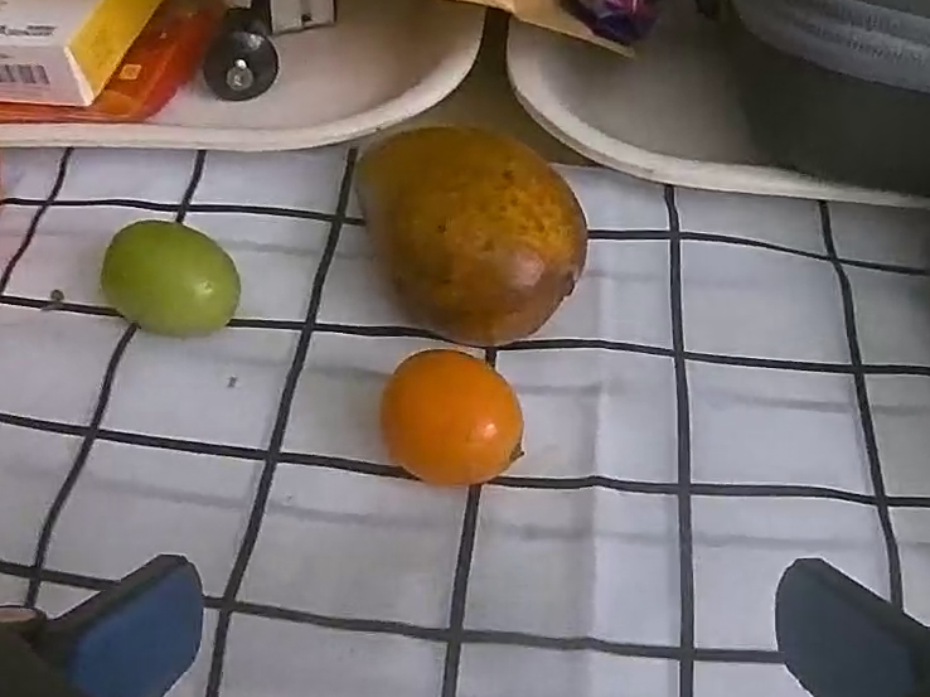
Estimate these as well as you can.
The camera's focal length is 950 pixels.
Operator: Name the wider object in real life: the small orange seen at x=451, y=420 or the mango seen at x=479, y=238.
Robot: the mango
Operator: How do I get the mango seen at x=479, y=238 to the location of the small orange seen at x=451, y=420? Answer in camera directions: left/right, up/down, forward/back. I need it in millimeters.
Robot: 5 mm to the left; 40 mm down; 19 mm back
